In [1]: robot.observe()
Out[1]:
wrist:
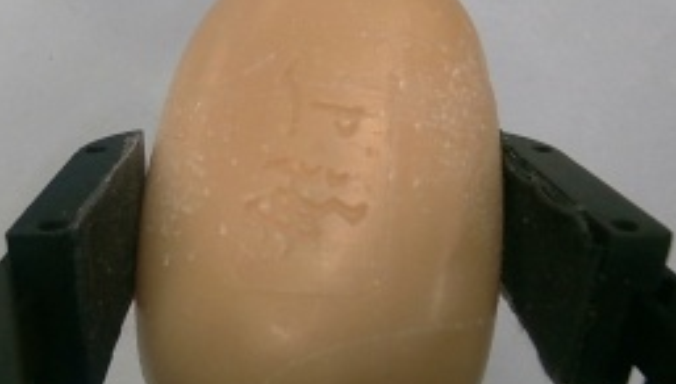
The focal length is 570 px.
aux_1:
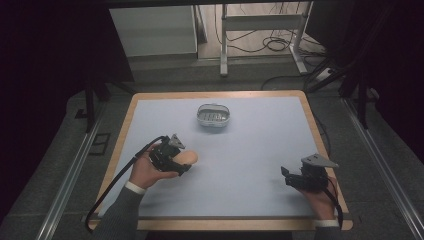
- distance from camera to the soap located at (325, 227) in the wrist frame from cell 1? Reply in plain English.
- I'd say 79 mm.
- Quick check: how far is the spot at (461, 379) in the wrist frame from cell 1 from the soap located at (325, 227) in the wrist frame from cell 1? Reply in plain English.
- Estimated: 30 mm.
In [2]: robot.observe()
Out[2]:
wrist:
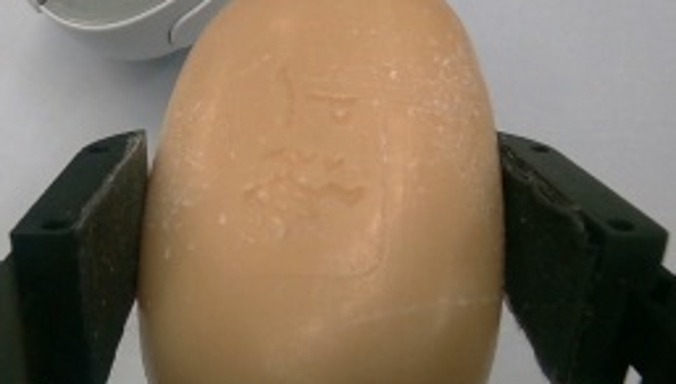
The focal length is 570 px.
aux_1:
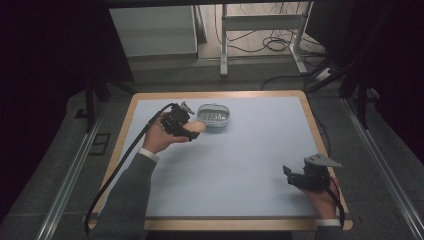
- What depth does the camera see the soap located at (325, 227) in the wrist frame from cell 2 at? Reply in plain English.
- About 80 mm from the camera.
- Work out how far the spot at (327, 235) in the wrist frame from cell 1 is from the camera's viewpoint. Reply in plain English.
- Depth: 78 mm.
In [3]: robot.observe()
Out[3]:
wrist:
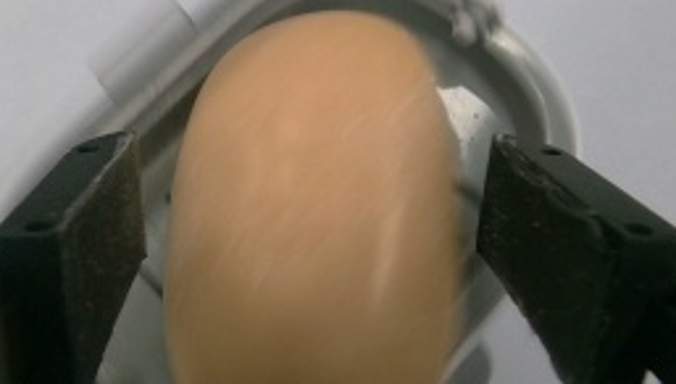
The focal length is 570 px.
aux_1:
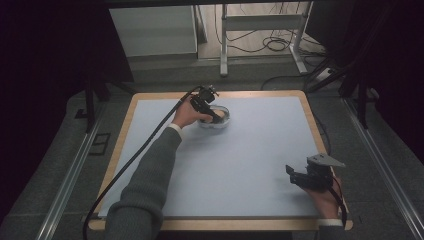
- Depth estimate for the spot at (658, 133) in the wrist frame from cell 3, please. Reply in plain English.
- Roughly 176 mm.
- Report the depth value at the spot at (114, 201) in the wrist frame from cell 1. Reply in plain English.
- The camera is 84 mm from the spot at (114, 201) in the wrist frame from cell 1.
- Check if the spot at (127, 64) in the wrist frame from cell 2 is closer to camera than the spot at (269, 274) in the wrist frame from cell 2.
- no
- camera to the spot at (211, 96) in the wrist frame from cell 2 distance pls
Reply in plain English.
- Estimated at 92 mm.
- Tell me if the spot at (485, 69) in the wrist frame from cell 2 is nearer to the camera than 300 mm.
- yes
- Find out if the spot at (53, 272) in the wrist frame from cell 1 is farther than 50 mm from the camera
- yes
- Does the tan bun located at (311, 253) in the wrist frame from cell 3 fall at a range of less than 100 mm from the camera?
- yes
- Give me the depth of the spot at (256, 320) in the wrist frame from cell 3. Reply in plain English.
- It's 77 mm away.
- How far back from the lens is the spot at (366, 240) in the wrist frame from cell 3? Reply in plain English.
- 79 mm, roughly.
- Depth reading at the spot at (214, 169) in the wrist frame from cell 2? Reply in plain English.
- 86 mm from the camera.
